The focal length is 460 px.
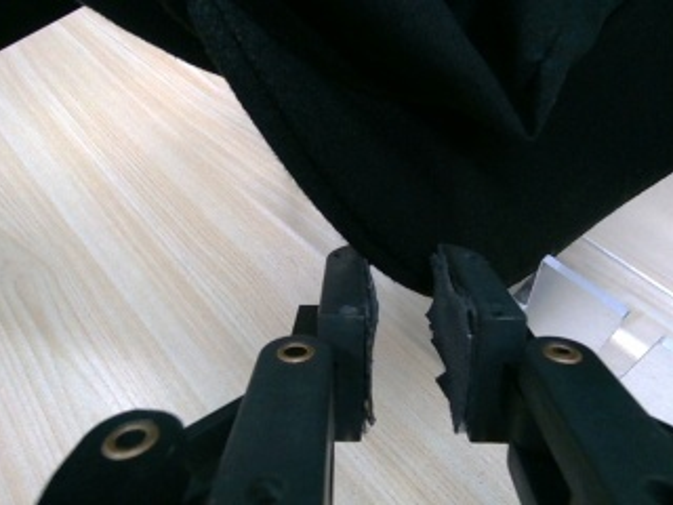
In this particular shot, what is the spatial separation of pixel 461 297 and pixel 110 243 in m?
0.227

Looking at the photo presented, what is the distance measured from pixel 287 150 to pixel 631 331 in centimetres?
17.8

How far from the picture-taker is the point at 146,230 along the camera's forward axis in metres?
0.257

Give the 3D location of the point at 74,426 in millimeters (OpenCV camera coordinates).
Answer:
(-116, 77, 208)

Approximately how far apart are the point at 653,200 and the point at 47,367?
280mm

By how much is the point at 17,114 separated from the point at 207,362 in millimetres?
241

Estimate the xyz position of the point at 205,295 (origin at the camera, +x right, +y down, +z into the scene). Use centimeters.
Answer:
(-6.5, 2.1, 23.2)

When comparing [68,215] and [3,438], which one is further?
[68,215]

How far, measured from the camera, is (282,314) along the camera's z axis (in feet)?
0.723

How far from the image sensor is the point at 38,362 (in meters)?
0.226

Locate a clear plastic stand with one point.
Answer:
(653, 327)

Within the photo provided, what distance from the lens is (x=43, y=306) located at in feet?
0.792

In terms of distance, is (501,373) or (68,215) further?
(68,215)

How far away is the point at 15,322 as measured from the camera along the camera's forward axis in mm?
239

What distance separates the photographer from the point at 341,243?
0.772 ft

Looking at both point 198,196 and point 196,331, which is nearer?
point 196,331

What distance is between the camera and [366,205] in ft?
0.301

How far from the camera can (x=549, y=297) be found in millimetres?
147
